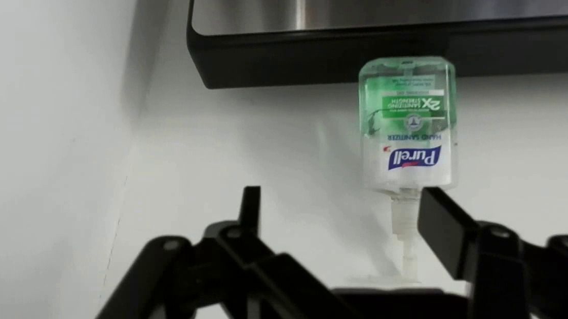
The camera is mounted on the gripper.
Which is more close to camera, pixel (553, 93) or pixel (433, 138)? Answer in a sentence. Answer: Pixel (433, 138) is in front.
which of pixel (430, 258) and pixel (506, 115) does the camera see from farther away
Tell me briefly. Answer: Farther: pixel (506, 115)
Measure pixel (343, 223) to pixel (430, 258), straight line. (in centimetres) A rough figure will do. Tell me briefly. Answer: 7 cm or so.
Tell me how far into the scene pixel (343, 223) sits, measured from the camera. (in centimetres) A rough figure will do. Tell me briefly. Answer: 33 cm.
Estimate the distance between the camera and pixel (75, 151). (in centimetres) A rough figure will do. Tell me briefly. Answer: Depth: 29 cm.
